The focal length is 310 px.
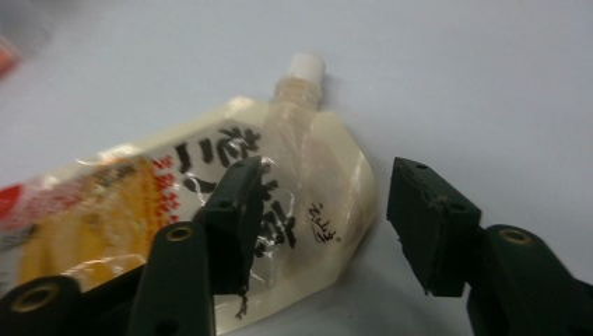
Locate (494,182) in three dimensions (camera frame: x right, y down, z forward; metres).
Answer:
(0.076, 0.006, 0.115)

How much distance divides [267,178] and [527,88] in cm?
12.2

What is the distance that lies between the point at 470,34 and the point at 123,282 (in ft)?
0.595

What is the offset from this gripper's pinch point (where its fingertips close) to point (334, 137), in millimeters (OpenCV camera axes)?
(7, -18, 9)

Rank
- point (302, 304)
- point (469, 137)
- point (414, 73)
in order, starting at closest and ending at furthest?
point (302, 304) < point (469, 137) < point (414, 73)

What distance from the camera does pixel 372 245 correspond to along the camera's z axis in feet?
0.364

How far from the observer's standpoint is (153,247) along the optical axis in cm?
6.2

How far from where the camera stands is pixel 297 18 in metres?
0.181

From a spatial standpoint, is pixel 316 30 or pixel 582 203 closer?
pixel 582 203

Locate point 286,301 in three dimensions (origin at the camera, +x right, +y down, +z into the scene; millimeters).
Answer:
(-3, 42, 96)

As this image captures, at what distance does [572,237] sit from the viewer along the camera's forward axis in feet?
0.336

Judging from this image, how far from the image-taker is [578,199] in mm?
108

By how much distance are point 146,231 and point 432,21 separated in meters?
0.172

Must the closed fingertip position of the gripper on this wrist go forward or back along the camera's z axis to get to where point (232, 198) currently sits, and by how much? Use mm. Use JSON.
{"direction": "back", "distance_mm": 38}

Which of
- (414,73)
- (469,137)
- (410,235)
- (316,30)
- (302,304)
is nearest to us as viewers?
(410,235)

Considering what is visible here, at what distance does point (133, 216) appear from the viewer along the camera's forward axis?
10.9cm

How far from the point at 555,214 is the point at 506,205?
0.015 m

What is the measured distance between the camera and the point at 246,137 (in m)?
0.128

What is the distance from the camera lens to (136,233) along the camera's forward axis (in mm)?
105

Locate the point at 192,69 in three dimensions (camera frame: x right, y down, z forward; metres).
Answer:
(-0.059, -0.055, 0.172)

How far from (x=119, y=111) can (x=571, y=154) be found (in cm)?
20.8

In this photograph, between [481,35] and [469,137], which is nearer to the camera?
[469,137]

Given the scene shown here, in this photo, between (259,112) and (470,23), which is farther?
(470,23)

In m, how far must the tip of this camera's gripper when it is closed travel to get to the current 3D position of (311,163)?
0.010

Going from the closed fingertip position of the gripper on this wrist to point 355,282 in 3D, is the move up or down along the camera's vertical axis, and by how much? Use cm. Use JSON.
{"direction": "down", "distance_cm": 3.3}

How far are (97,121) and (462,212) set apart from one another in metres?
0.175

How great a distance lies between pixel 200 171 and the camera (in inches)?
4.66
